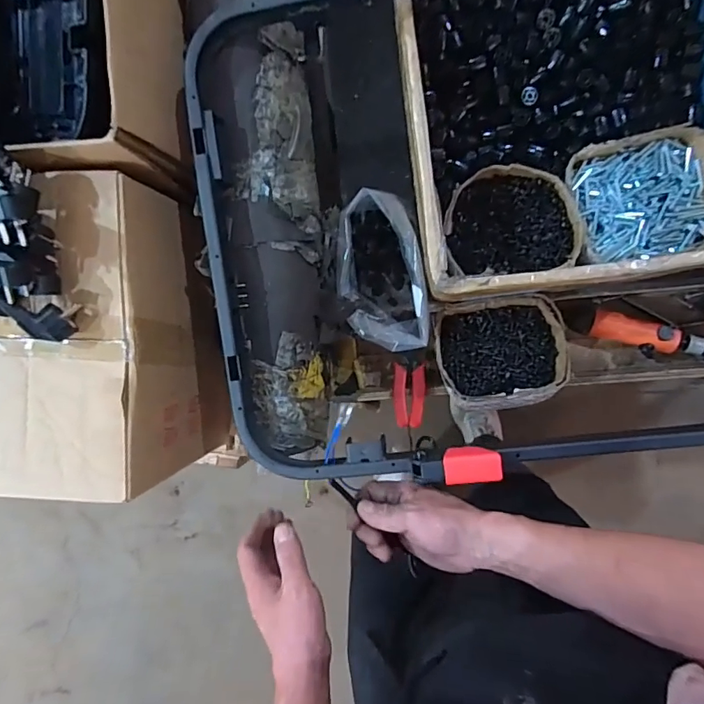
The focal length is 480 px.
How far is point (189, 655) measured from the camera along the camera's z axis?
5.043 ft

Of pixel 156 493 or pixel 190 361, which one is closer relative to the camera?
pixel 190 361

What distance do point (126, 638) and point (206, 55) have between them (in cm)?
175.3

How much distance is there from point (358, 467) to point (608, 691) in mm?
272

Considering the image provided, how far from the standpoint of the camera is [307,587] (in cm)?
46.5

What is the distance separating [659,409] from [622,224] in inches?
40.00

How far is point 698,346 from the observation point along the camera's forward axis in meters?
0.672

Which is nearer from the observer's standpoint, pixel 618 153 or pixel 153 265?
pixel 153 265

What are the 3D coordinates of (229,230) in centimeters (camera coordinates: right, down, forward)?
(-13.4, -13.3, 53.6)

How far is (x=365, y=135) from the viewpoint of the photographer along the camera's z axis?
0.744m

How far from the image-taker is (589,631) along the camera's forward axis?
0.408 metres

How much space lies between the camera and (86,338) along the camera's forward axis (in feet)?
1.688

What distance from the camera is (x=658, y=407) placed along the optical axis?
139.6 cm

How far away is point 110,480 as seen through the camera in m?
0.505

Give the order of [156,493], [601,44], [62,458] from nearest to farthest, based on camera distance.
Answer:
[62,458] < [601,44] < [156,493]

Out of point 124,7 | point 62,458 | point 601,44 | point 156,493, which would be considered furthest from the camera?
point 156,493

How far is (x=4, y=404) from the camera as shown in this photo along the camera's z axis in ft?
1.740

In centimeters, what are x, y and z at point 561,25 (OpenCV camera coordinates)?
(25.5, -39.7, 59.0)

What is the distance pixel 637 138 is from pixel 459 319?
0.302 meters

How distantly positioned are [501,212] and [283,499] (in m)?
1.245

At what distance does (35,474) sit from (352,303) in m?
0.403

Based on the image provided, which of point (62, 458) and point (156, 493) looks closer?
point (62, 458)

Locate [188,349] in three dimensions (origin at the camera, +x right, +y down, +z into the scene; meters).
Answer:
(-0.204, -0.002, 0.610)
